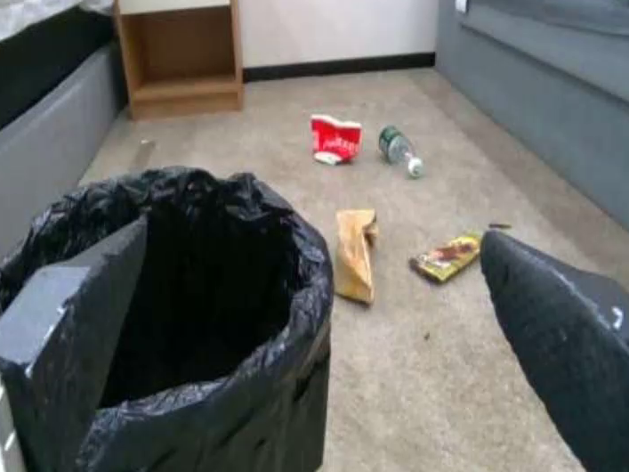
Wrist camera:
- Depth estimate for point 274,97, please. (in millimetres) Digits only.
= 1676
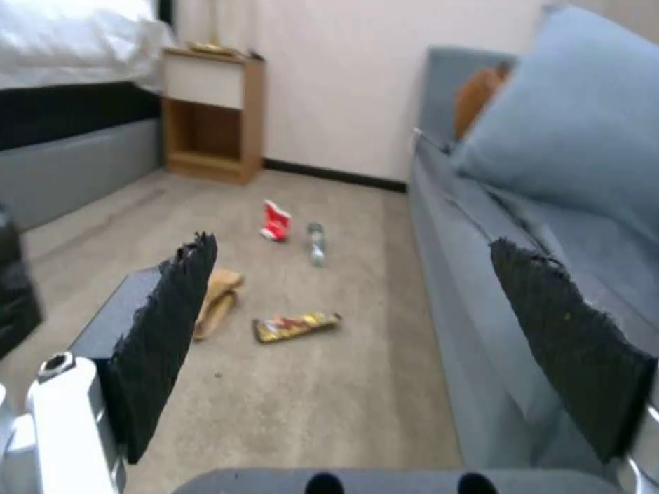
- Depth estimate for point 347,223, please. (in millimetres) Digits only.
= 1444
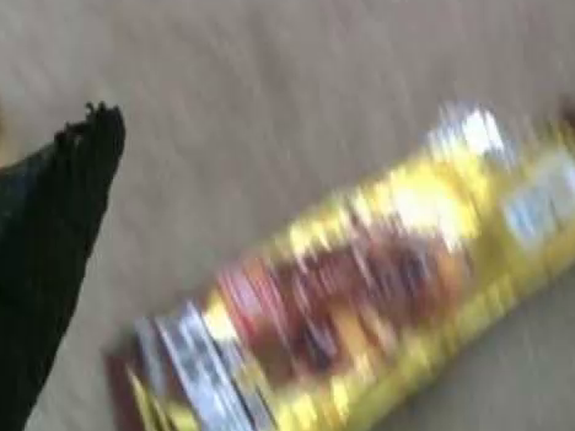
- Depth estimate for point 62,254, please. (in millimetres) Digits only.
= 98
